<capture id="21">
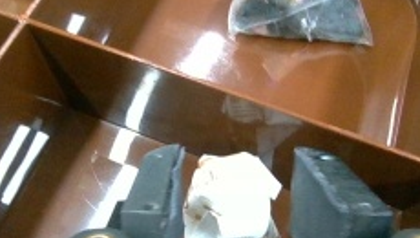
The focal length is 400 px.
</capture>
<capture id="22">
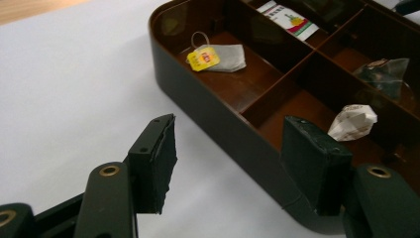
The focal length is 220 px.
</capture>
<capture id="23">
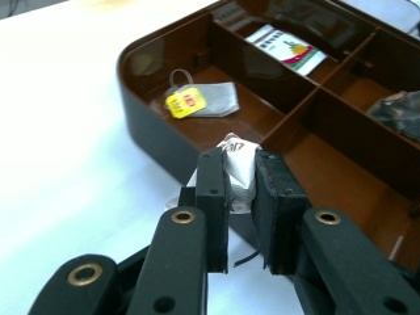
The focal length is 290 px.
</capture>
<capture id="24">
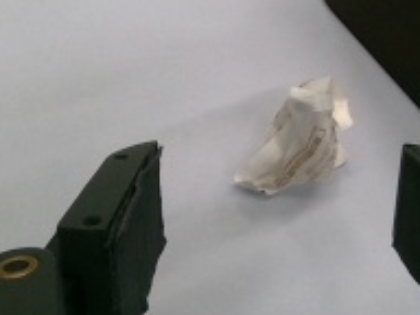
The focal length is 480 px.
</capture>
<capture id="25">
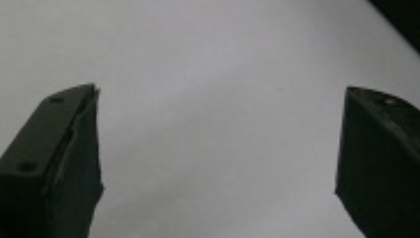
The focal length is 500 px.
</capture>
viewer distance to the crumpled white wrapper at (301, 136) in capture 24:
15 centimetres
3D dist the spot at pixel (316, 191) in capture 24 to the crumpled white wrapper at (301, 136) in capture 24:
3 centimetres
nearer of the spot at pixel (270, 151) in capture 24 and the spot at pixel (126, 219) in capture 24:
the spot at pixel (126, 219) in capture 24
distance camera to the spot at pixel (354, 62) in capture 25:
17 centimetres
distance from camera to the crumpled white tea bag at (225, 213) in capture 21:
10 centimetres
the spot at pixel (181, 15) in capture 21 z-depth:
18 centimetres
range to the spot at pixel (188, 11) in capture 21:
18 centimetres
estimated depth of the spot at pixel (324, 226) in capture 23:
7 centimetres
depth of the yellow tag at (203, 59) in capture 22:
24 centimetres
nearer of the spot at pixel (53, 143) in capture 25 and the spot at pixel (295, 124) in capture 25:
the spot at pixel (53, 143) in capture 25
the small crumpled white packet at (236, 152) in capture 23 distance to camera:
11 centimetres
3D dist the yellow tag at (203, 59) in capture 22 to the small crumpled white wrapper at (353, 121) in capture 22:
16 centimetres
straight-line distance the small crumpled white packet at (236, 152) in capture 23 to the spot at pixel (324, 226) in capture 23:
5 centimetres
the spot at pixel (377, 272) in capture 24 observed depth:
16 centimetres
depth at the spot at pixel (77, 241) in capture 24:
7 centimetres
